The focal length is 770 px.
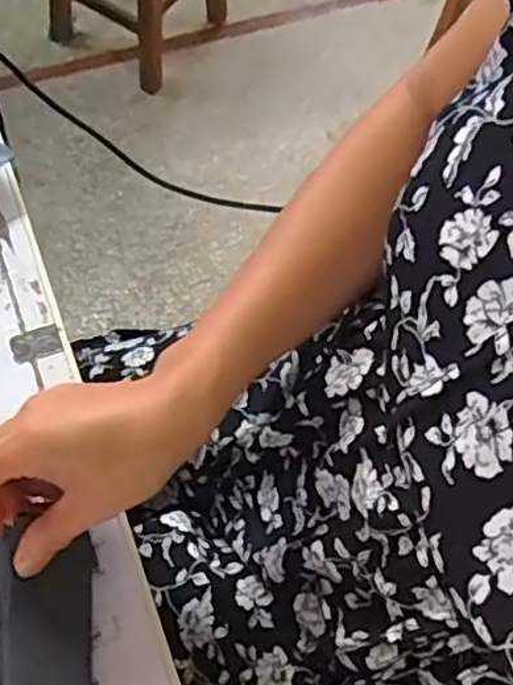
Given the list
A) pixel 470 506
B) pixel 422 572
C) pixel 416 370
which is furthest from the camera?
pixel 422 572

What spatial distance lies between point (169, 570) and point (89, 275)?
39.68 inches

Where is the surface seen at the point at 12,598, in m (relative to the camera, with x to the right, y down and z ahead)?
(-0.130, 0.136, 0.403)

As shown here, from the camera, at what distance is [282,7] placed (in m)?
1.849

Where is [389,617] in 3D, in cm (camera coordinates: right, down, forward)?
(6.5, 13.5, 38.6)

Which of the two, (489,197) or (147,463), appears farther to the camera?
(147,463)

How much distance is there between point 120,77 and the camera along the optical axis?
166.0cm

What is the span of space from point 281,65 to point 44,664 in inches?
61.84

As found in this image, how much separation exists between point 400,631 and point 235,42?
161.4 centimetres

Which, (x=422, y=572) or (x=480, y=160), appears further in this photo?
(x=422, y=572)

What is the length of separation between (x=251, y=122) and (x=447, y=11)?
1.442 feet

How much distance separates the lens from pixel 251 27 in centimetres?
180.0

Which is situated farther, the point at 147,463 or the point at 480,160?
the point at 147,463

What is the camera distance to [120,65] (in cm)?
167.8

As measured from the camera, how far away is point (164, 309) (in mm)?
1413

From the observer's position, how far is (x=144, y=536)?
0.516 meters

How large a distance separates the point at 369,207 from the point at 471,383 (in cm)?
18.2

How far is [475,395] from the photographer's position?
27.3 cm

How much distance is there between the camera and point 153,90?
162.8 cm

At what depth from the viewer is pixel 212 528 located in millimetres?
572

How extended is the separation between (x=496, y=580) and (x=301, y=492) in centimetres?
21.2

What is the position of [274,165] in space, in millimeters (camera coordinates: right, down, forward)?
(36, -369, 1610)

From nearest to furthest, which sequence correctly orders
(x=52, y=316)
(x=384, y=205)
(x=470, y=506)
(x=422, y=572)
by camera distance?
1. (x=470, y=506)
2. (x=422, y=572)
3. (x=384, y=205)
4. (x=52, y=316)
